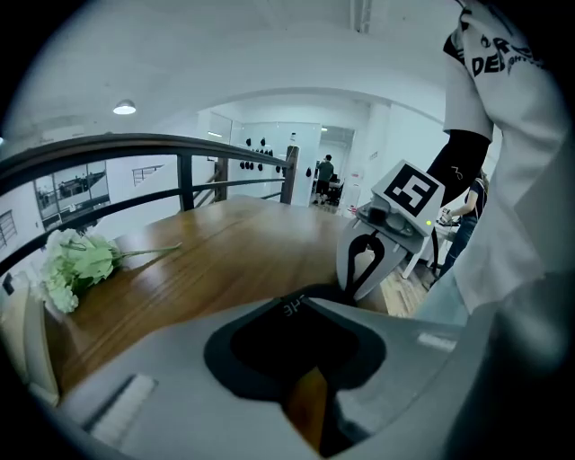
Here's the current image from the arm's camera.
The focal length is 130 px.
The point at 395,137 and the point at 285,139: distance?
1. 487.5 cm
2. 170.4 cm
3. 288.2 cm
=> 3
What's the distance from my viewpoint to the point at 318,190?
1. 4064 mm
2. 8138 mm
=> 1
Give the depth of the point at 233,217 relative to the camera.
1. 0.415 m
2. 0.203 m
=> 1
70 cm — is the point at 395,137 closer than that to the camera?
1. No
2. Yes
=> 1
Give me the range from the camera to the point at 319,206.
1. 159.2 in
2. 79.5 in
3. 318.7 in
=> 1
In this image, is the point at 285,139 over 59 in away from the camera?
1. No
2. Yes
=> 2
